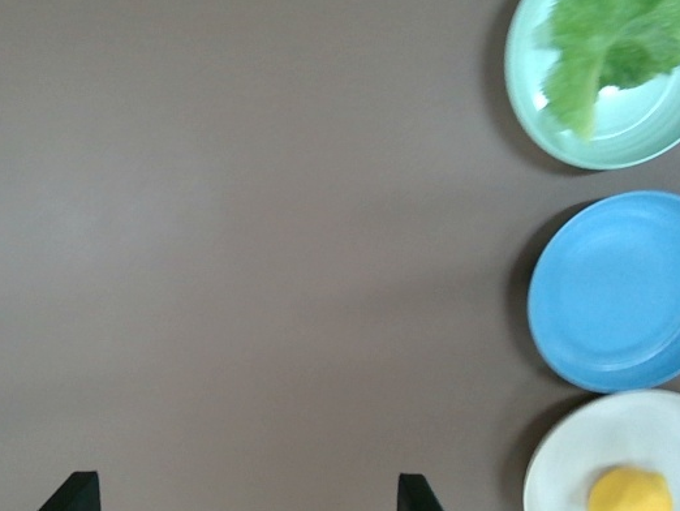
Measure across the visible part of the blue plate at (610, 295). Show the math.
Actual size ≈ 19.4 cm
Edge pixels: (610, 197), (610, 391)
Size in pixels = 391 − 197 = 194 px
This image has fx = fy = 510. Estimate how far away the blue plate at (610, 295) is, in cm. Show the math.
Depth = focal length × actual size ÷ size in pixels = 510 × 19.4 ÷ 194 = 51.0 cm
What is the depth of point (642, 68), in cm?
45.0
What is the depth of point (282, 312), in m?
0.515
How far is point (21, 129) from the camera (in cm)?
47.9
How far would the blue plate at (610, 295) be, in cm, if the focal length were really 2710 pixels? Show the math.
Depth = focal length × actual size ÷ size in pixels = 2710 × 19.4 ÷ 194 = 271.0 cm
